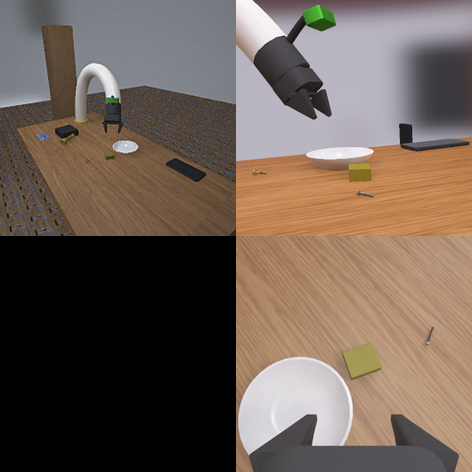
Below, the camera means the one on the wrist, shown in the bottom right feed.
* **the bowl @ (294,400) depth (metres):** 0.23
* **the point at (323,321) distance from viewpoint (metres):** 0.26
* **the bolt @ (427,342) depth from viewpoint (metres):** 0.25
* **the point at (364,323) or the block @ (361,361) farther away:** point at (364,323)
